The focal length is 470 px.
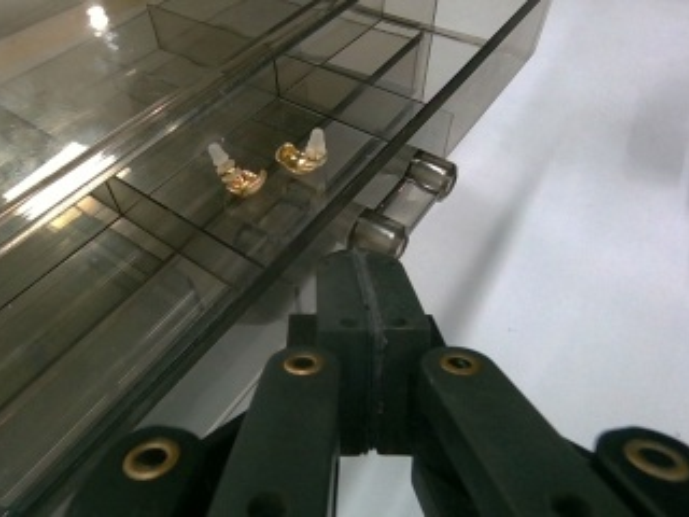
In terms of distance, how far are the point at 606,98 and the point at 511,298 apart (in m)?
0.172

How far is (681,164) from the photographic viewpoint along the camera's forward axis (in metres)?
0.259

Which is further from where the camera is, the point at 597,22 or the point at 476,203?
the point at 597,22

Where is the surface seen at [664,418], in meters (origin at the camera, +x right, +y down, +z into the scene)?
(0.113, 0.057, 0.174)

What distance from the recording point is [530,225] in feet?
0.751

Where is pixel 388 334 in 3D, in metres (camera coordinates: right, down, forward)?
(0.007, 0.012, 0.077)

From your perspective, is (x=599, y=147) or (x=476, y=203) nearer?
(x=476, y=203)

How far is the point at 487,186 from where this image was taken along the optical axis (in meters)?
0.245

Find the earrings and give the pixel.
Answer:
[298,160]

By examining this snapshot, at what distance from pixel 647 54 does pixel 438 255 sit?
0.239 m

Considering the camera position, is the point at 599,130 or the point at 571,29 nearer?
the point at 599,130

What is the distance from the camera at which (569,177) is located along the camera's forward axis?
0.250 meters

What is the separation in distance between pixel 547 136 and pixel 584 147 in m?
0.020

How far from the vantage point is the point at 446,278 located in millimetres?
208

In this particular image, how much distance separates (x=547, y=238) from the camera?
0.736ft

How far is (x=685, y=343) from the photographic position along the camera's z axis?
19.3 cm

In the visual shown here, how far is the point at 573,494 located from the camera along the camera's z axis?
0.049m

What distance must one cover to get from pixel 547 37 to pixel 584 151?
12.7 cm
